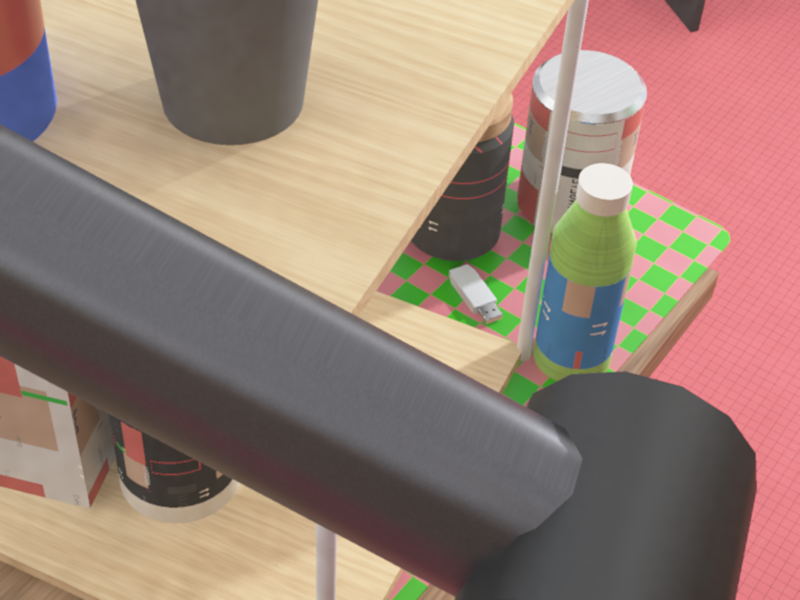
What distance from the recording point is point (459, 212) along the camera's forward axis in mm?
931

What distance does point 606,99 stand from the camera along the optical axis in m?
0.92

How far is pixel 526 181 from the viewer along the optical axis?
0.98 m

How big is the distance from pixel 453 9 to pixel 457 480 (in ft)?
1.27

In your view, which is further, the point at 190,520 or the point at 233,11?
the point at 190,520

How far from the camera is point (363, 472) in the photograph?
34.5 cm

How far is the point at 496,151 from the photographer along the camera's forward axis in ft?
2.96

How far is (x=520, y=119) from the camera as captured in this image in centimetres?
211.5

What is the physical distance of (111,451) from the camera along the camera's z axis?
2.710ft

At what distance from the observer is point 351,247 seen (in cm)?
57.3

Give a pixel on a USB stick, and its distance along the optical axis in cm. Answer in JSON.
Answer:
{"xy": [475, 293], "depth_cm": 94.1}

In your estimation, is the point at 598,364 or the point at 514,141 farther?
the point at 514,141

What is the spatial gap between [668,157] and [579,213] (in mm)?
1292

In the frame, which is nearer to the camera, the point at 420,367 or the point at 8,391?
the point at 420,367

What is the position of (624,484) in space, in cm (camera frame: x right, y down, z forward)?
(5.4, 4.5, 35.0)

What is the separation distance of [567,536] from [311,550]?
475 mm

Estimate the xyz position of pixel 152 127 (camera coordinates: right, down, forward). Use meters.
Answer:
(-0.106, -0.074, 0.618)

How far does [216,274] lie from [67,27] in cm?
35.3
